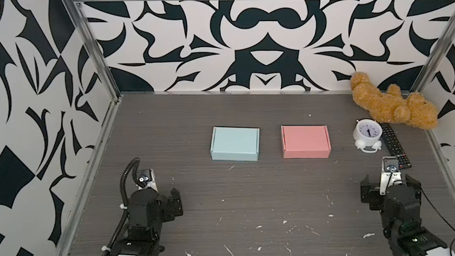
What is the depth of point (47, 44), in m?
0.892
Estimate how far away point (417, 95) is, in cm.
109.9
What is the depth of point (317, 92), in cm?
128.6
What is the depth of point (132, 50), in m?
1.134
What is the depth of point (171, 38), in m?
1.102
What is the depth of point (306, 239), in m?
0.888
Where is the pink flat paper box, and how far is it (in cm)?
(297, 142), 104.8 cm
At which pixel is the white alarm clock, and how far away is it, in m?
(367, 132), 1.093 m
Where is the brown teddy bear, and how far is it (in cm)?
(390, 105), 108.7 cm
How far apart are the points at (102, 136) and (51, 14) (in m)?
0.448
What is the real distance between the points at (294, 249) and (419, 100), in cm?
66.2
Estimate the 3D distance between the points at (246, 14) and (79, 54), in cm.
56.9
